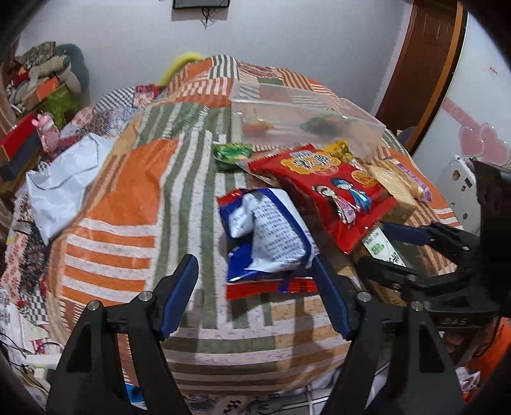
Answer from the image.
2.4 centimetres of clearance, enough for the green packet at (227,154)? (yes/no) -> No
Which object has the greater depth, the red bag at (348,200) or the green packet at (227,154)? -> The farther one is the green packet.
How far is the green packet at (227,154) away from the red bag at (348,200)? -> The distance is about 16.7 centimetres.
